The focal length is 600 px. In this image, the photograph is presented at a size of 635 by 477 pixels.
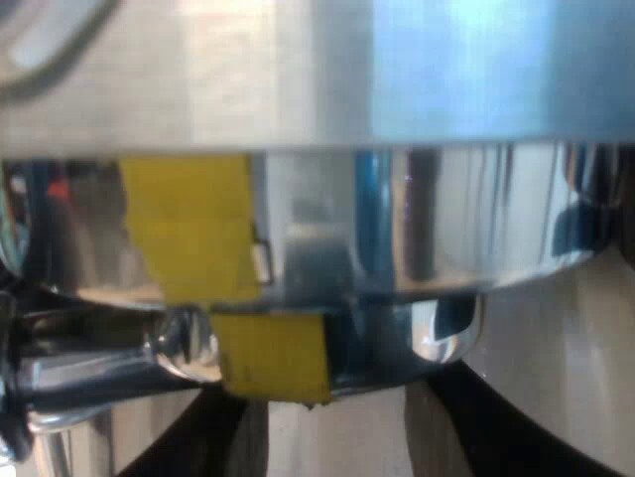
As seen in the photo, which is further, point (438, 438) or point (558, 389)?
point (558, 389)

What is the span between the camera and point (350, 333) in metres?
0.076

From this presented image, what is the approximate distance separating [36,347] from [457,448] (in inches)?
2.65

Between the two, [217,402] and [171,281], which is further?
[217,402]

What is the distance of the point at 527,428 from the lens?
7.1 centimetres

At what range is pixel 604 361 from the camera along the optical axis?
17.0 centimetres

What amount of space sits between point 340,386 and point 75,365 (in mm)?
46

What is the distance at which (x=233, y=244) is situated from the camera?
63mm

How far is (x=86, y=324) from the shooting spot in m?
0.098

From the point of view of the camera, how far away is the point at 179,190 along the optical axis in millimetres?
62

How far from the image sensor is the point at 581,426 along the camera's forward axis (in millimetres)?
173

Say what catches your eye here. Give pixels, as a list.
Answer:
- metal holder (397, 338)

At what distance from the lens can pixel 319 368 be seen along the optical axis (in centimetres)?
7.6

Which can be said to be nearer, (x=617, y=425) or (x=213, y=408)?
(x=213, y=408)

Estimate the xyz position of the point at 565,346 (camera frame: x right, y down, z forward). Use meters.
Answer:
(0.066, 0.027, 0.169)

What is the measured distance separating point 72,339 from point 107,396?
1.1 cm

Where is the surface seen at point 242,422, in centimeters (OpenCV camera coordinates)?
(-1.2, 2.5, 8.9)
